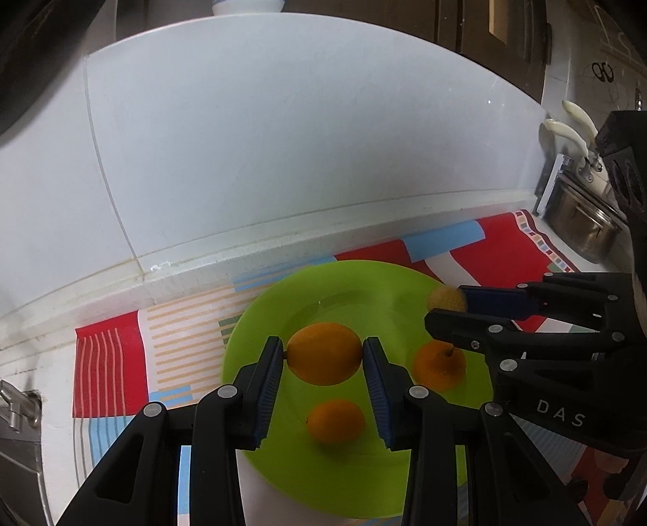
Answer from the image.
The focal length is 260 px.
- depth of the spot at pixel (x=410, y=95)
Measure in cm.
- 20.2 centimetres
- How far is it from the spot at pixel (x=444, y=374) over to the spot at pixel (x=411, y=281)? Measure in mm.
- 105 millimetres
